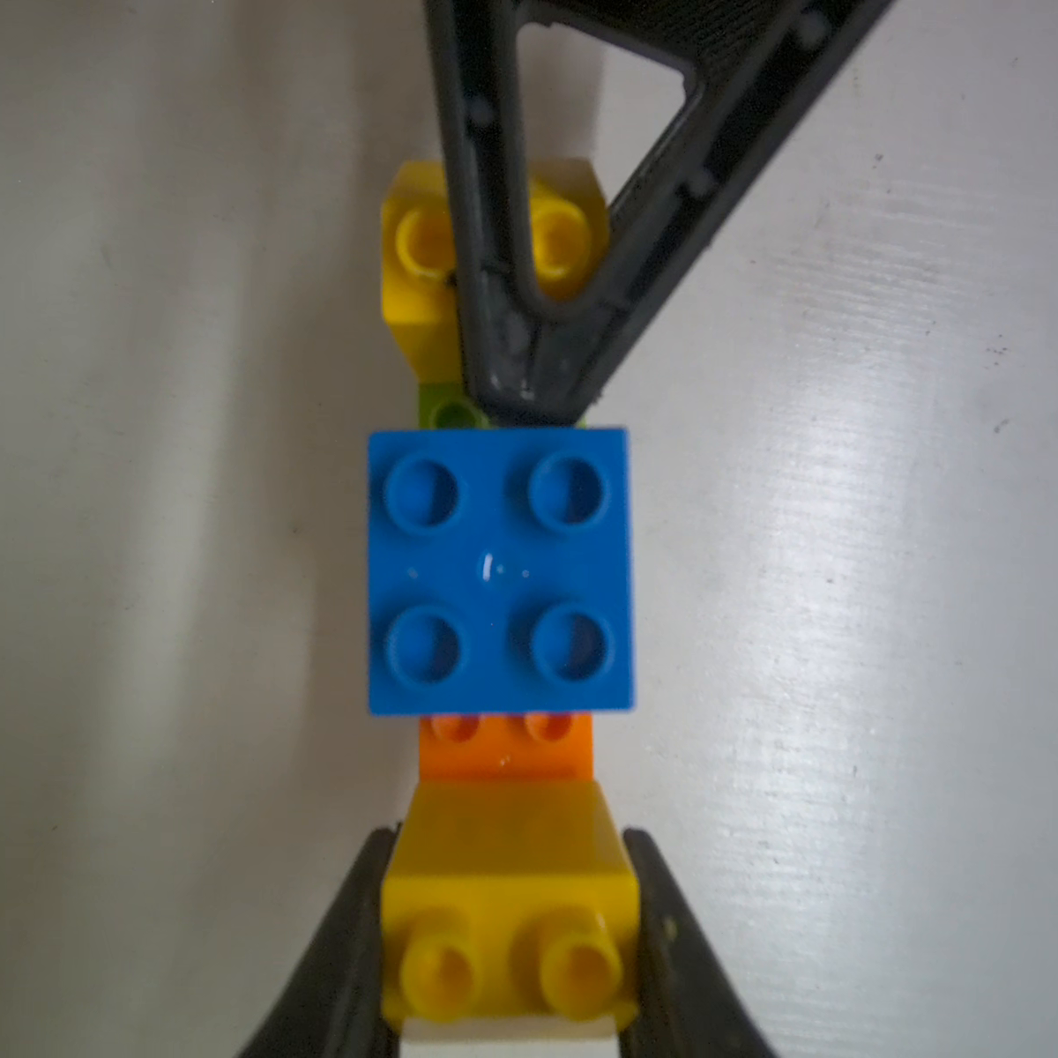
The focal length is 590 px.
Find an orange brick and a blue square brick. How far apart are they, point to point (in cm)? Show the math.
Orange brick: pixel (504, 746), depth ~ 9.9 cm
Blue square brick: pixel (498, 569), depth ~ 7.4 cm
Difference in the image plane ~ 2.9 cm
Depth difference = 9.9 - 7.4 = 2.5 cm
Distance = sqrt(difference in the image plane**2 + depth difference**2) = sqrt(2.9**2 + 2.5**2) = 3.8 cm
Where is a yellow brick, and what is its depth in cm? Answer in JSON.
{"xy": [511, 915], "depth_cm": 7.3}
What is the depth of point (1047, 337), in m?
0.170
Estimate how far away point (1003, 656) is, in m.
0.164
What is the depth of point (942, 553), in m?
0.165
